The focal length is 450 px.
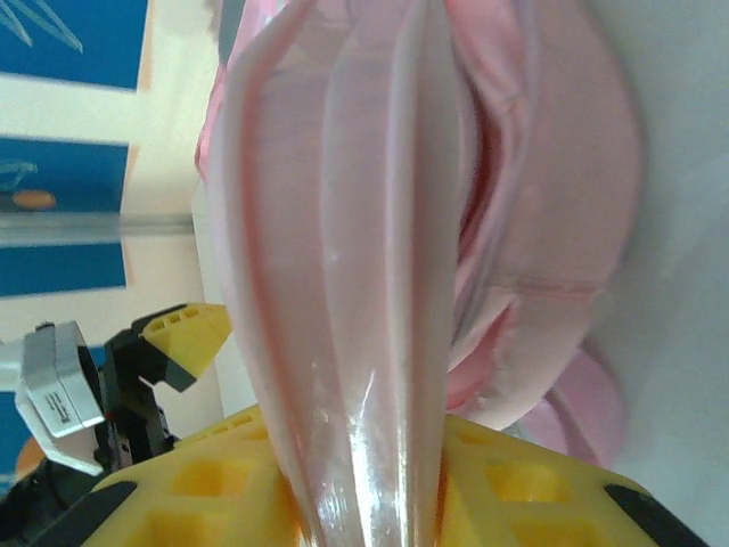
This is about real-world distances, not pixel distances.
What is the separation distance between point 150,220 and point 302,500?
0.966 metres

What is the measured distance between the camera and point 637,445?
8.06 inches

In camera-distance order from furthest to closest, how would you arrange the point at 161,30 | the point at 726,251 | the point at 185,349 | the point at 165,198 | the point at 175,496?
the point at 165,198
the point at 161,30
the point at 185,349
the point at 726,251
the point at 175,496

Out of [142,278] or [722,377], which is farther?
[142,278]

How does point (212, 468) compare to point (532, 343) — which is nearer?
point (212, 468)

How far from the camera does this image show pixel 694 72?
0.176 metres

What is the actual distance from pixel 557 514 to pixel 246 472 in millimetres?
45

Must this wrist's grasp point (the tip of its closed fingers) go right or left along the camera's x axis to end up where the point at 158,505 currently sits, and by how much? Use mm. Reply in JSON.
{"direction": "left", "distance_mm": 28}

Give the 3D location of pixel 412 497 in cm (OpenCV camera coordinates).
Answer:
(0.7, 3.3, 6.6)

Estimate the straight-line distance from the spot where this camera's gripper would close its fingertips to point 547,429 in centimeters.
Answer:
18.6

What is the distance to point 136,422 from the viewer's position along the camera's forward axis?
0.265m

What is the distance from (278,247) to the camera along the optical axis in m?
0.069

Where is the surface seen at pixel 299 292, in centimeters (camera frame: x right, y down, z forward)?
(-1.0, 0.3, 6.9)

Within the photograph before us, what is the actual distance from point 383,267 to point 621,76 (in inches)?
7.59

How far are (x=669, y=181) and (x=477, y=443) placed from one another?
0.169 meters

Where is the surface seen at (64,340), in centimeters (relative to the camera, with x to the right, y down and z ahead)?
(-14.8, 3.3, 22.0)

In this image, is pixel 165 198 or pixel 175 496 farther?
pixel 165 198

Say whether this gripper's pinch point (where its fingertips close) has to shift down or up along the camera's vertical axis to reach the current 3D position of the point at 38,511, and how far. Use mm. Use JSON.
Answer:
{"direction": "down", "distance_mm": 95}

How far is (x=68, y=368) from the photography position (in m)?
0.210

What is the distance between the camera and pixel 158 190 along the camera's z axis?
32.72 inches

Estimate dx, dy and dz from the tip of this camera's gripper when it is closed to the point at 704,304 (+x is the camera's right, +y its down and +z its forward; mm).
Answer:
(137, -21, 85)

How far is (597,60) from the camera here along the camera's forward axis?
0.631 feet

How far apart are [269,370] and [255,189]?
0.092ft

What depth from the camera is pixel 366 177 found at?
0.068 meters

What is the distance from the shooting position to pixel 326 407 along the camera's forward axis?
6.9 centimetres

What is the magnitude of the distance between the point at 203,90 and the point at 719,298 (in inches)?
24.14

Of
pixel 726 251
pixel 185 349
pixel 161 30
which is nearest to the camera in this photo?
pixel 726 251
